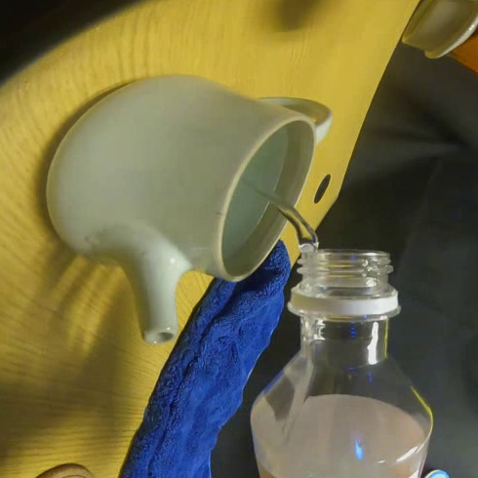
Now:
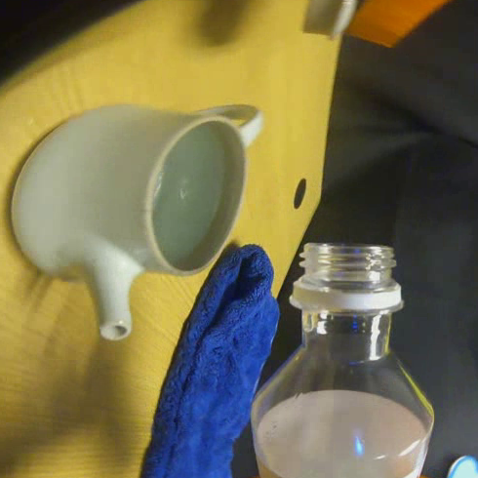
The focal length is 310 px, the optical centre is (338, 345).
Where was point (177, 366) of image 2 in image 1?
[179, 352]
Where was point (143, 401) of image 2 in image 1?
[141, 383]
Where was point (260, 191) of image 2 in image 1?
hidden
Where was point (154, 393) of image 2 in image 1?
[153, 376]
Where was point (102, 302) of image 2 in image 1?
[149, 302]
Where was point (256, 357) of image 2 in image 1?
[255, 348]
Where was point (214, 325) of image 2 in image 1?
[223, 314]
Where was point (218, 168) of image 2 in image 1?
[278, 165]
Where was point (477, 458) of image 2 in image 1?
[448, 474]
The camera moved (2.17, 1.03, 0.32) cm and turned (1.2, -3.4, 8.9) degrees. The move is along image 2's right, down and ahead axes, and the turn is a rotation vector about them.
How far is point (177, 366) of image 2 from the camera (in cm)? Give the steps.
Match in image 1: (179, 352)
Lens distortion: too large to triangulate
Estimated depth ~ 23.2 cm
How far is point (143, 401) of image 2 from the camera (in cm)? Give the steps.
Match in image 1: (141, 383)
Lens distortion: too large to triangulate
Estimated depth ~ 20.6 cm
